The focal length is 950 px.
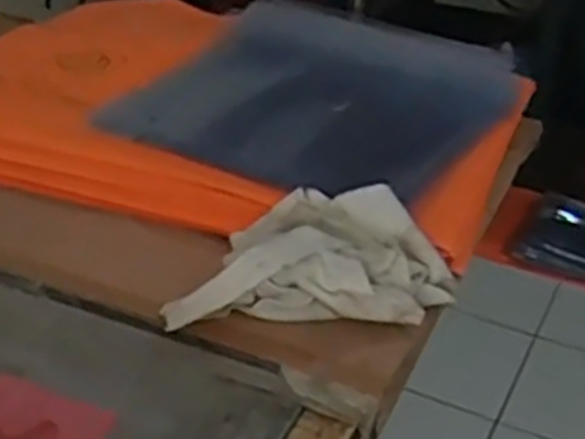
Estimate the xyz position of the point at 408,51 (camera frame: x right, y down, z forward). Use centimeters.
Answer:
(11.1, -16.1, 91.9)

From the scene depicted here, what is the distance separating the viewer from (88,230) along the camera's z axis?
0.738 m

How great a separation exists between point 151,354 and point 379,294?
157 mm

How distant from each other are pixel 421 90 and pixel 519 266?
62.07 inches

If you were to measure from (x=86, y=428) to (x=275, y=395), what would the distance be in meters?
0.118

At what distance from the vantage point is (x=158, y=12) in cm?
106.0

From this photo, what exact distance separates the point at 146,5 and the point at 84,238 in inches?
16.99

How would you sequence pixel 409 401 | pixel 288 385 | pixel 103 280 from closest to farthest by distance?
1. pixel 288 385
2. pixel 103 280
3. pixel 409 401

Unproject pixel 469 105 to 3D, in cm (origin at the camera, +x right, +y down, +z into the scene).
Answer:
(17.1, -11.1, 93.3)

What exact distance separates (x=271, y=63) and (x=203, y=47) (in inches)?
2.90

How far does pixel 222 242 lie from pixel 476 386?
135.9cm

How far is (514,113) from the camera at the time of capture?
3.095 ft

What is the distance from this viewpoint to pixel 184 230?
2.429 feet

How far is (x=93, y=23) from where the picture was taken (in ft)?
3.397

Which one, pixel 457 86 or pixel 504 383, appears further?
pixel 504 383

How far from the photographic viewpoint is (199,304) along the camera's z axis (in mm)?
646

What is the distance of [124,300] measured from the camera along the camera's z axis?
0.674 m

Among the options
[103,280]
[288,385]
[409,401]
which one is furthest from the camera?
[409,401]

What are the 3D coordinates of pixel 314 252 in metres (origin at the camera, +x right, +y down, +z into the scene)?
(0.015, 0.022, 0.647)

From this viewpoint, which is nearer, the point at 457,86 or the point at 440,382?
the point at 457,86

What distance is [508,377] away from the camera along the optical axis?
202.4cm

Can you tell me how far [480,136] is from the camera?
0.941 m

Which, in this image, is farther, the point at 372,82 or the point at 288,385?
the point at 372,82
